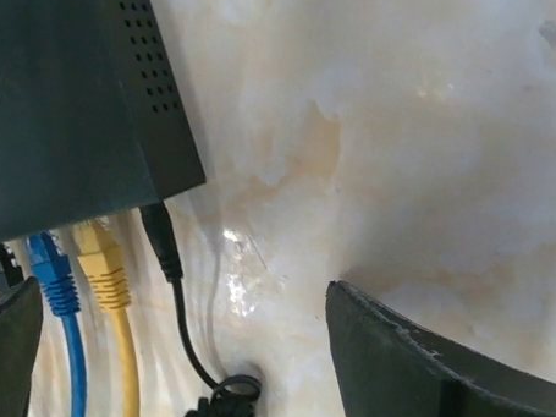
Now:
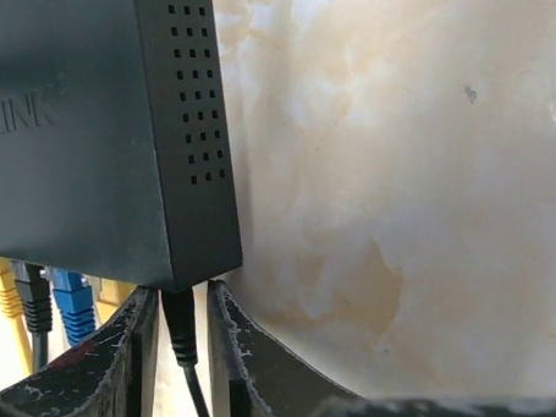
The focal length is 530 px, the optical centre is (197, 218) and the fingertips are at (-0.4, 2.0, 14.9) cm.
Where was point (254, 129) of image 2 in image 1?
[195, 39]
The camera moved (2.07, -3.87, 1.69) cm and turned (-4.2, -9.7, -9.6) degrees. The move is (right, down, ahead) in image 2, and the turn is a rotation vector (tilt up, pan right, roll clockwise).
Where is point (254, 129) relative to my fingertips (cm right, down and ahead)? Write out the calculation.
Same point in image 1: (195, 39)
Lens distortion: small
Without the rotation = (195, 39) rotated by (4.2, 9.7, 9.6) degrees = (321, 1)
Parallax in y = 1 − 129 = -128 px
Pixels from centre = 1 − 218 = -217 px
Depth = (focal length × move down − pixels from centre × move ahead) / parallax = (530 × (-3.87) − (-217) × 1.69) / (-128) = (-2051.1 − (-366.73)) / (-128) = -1684.37 / (-128) = 13.2 cm
Right of the camera = (x − centre x) × depth / focal length = (254 − 197) × 13.2 / 530 = 1.4 cm
Down from the camera = (y − centre y) × depth / focal length = (129 − 218) × 13.2 / 530 = -2.2 cm
From the fingertips = (right, down, depth) − fingertips = (1.4, -2.2, 13.2) − (-0.4, 2.0, 14.9) = (1.8, -4.2, -1.7) cm
If I closed now, would that point be between the fingertips? no
